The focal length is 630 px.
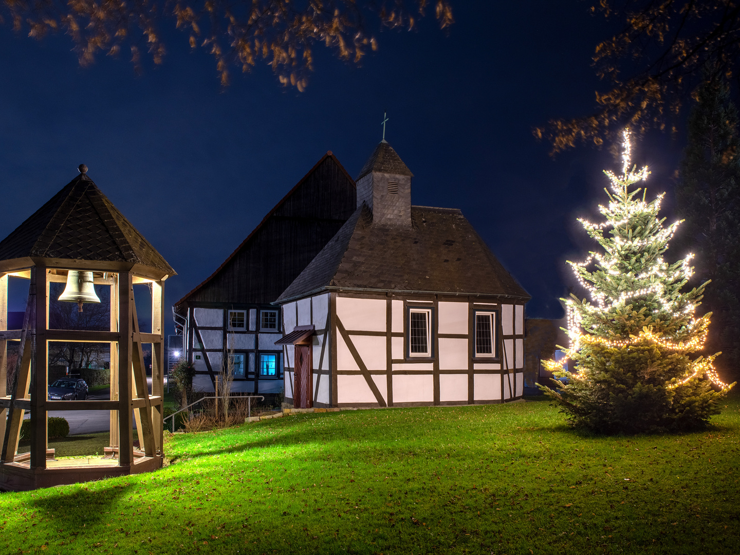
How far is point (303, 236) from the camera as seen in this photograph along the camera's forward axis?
28.2 m

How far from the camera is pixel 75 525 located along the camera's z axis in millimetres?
7584

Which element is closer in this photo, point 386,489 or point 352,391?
point 386,489

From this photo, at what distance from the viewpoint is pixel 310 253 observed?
92.1ft

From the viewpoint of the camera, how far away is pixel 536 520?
7357 mm

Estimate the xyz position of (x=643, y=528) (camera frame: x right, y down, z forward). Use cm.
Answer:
(302, 277, 702)

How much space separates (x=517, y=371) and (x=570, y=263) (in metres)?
11.0

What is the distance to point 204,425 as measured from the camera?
61.5 ft

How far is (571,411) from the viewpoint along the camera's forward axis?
13088 mm

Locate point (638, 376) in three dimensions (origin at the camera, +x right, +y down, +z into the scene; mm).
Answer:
(5201, 1918, 12315)

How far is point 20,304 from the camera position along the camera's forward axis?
2946 inches

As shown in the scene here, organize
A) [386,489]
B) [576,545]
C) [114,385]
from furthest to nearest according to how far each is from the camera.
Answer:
[114,385] > [386,489] > [576,545]

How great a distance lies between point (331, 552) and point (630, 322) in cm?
839

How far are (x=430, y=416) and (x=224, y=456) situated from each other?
6.56m

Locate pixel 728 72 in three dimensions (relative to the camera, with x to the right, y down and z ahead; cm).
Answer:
(271, -155, 482)

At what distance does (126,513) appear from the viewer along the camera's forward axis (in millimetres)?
7974

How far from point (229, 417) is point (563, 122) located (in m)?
16.2

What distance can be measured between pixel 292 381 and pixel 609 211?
42.6ft

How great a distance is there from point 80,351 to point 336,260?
37.2m

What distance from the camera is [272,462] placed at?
1109 centimetres

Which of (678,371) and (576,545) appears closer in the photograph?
(576,545)

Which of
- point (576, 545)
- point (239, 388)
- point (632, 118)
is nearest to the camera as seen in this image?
point (632, 118)

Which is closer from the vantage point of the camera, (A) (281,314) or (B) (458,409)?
(B) (458,409)
